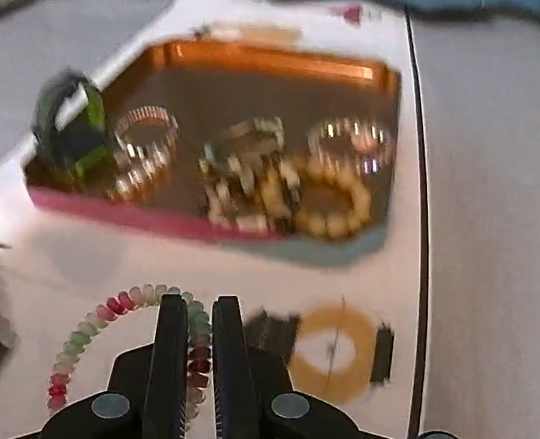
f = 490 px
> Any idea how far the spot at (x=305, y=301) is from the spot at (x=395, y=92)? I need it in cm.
Looks like 24.4 cm.
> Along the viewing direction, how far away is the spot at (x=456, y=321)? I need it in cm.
I'd estimate 24.2 cm.
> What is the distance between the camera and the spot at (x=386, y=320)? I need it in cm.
24.5 cm from the camera.
